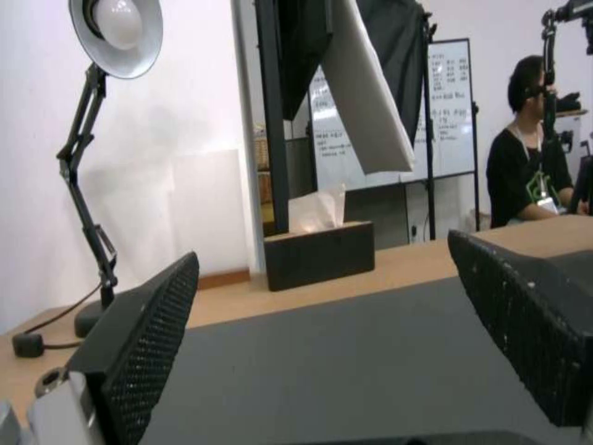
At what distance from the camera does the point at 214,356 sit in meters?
0.365

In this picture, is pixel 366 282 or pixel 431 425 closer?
pixel 431 425

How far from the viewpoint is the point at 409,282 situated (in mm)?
551

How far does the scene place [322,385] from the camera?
30.8 centimetres

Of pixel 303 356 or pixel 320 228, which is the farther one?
pixel 320 228

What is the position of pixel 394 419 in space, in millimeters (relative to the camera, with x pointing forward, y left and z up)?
(265, -87, -130)

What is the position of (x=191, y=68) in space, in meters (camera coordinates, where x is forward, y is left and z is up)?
(0.725, 0.253, 0.279)

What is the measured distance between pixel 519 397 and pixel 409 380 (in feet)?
0.320

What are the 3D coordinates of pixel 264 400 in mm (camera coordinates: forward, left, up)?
(292, 32, -130)

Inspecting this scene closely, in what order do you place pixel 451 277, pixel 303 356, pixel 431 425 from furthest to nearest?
1. pixel 451 277
2. pixel 303 356
3. pixel 431 425

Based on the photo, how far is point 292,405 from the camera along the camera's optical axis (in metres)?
0.286

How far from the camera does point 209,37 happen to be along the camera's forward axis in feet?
2.364

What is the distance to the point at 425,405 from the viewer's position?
0.276m

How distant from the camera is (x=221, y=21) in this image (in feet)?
2.376

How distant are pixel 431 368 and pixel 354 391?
0.092m

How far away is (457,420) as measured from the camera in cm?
26.0

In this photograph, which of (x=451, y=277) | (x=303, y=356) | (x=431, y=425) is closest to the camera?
(x=431, y=425)

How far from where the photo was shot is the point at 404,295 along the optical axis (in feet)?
1.599

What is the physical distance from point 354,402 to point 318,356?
0.073 meters

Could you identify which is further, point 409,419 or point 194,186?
point 194,186

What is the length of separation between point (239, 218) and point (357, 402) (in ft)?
1.687

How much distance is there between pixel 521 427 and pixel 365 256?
403 millimetres

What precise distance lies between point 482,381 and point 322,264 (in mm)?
356
